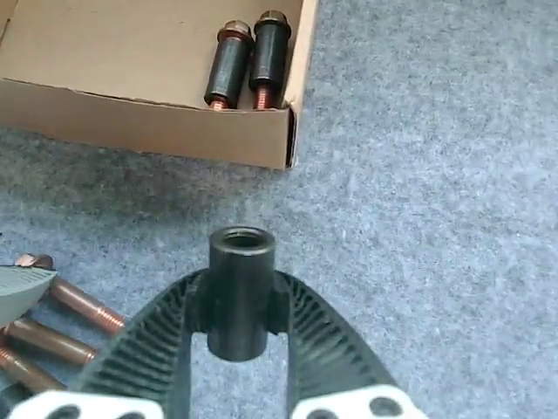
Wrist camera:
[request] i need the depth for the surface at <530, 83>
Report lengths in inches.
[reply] 8.9 inches
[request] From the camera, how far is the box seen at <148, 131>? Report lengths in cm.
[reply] 18.0 centimetres
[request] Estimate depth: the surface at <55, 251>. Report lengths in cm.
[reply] 19.3 centimetres
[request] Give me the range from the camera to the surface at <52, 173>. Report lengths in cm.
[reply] 20.4 centimetres
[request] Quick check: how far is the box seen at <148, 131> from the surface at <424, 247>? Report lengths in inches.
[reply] 5.7 inches
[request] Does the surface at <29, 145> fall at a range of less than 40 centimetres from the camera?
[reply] yes
